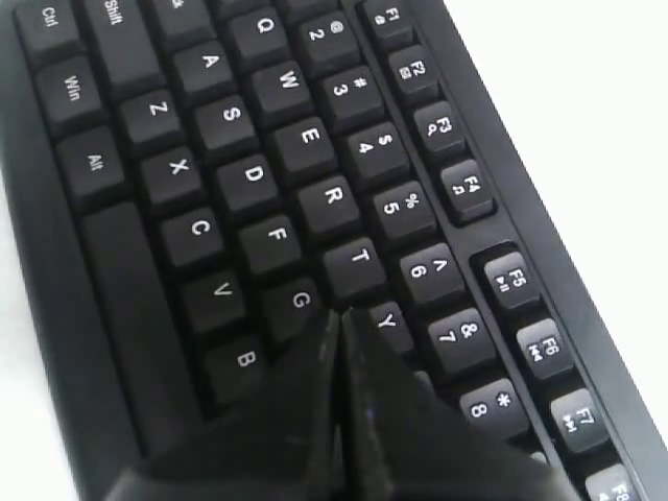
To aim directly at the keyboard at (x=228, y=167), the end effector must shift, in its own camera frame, up.
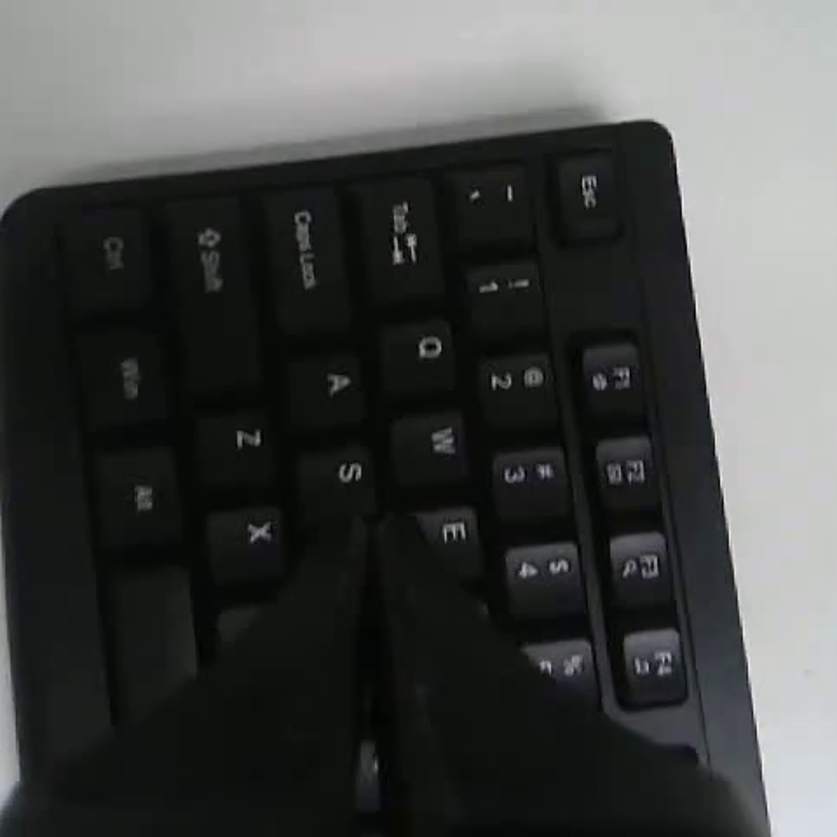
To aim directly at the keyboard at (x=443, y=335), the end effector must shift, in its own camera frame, up.
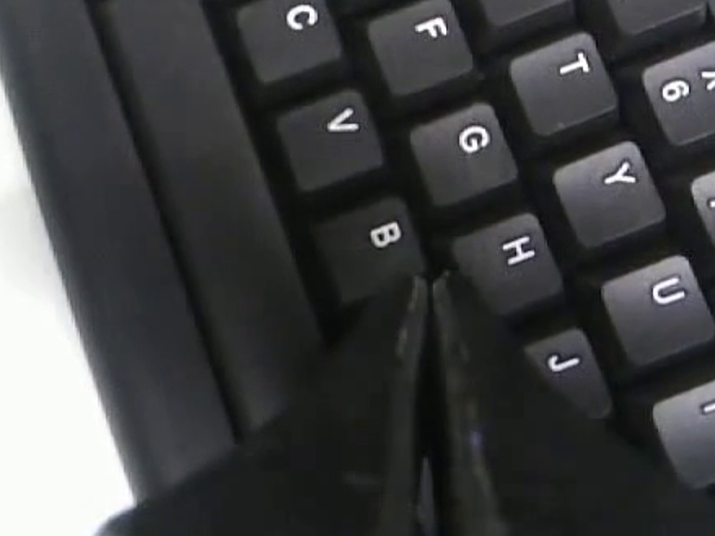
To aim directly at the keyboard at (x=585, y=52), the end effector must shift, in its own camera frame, up.
